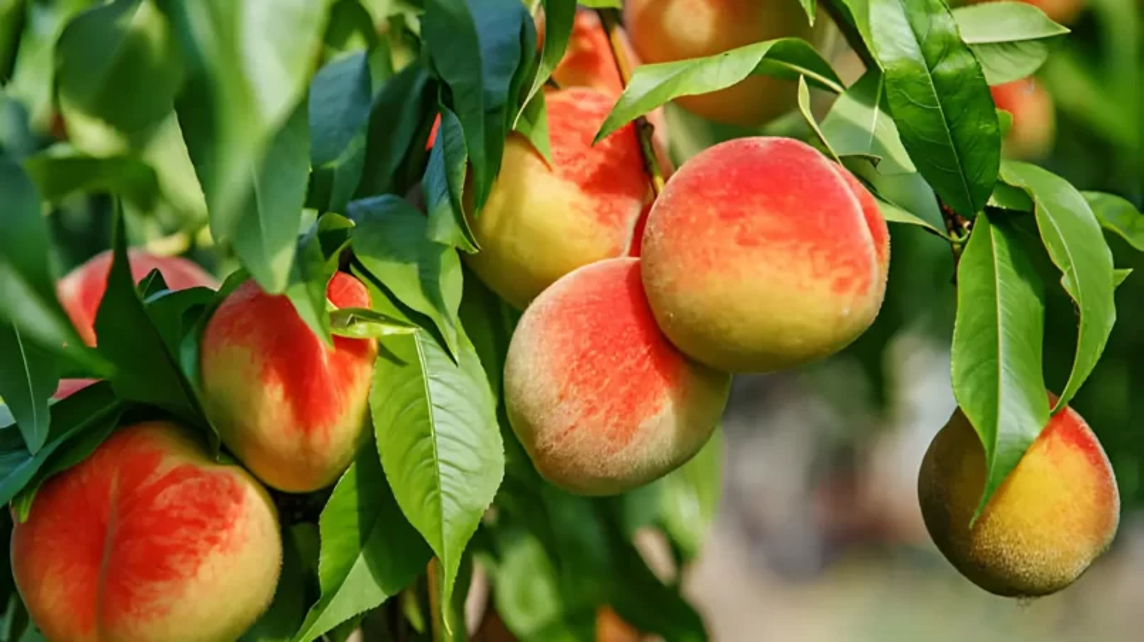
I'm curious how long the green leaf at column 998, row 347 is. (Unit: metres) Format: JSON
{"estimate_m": 0.088}
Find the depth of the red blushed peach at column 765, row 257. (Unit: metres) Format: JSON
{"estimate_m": 0.561}
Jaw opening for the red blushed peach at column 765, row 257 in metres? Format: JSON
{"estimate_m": 0.071}
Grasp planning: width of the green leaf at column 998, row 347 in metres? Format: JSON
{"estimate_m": 0.026}
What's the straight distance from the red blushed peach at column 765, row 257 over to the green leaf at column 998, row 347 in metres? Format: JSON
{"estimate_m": 0.073}
